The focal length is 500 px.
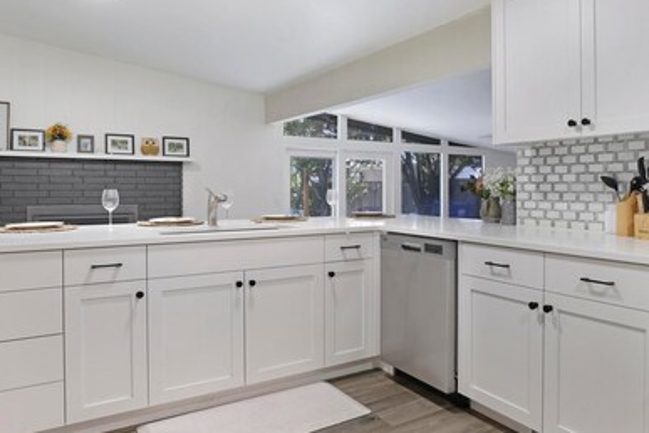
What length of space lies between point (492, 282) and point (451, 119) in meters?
4.48

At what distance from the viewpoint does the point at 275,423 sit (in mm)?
2443

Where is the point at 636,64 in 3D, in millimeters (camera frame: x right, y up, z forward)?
(1260, 612, 1892)

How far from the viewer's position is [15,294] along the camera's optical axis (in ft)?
7.31

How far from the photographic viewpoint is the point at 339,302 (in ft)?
9.71

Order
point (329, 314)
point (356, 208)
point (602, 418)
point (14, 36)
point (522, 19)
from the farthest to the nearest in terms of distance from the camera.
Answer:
point (356, 208)
point (14, 36)
point (329, 314)
point (522, 19)
point (602, 418)

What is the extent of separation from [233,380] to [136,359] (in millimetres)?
490

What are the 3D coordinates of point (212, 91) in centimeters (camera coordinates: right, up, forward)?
(-125, 143, 596)

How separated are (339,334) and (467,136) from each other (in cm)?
523

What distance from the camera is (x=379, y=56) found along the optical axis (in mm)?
4030

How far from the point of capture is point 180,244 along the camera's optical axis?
8.28ft

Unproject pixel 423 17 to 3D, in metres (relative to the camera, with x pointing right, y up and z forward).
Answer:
(0.66, 1.30, 3.24)

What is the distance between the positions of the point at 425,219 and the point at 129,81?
3696 millimetres

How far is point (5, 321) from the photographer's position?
2.22m

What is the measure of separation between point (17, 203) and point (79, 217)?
52 centimetres

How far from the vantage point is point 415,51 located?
142 inches

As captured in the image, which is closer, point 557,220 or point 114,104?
point 557,220

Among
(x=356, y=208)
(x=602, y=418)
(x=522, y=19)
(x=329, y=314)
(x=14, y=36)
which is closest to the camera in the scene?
(x=602, y=418)

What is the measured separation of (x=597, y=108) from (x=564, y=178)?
59cm

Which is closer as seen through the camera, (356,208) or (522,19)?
(522,19)

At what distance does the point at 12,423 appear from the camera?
2239mm

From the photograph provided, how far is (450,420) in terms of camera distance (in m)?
2.38
